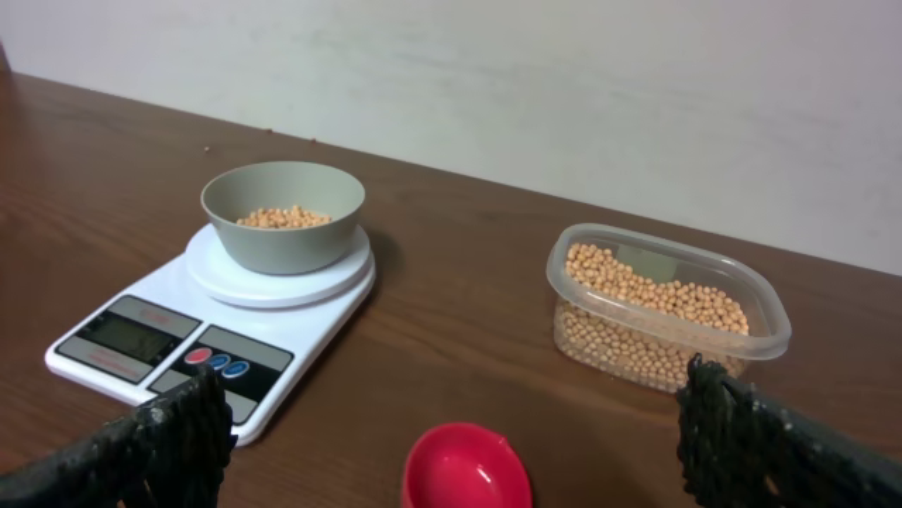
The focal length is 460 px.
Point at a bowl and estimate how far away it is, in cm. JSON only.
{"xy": [283, 213], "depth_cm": 38.8}
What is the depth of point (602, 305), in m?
0.29
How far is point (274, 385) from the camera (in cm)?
27.1
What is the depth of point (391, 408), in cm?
28.7
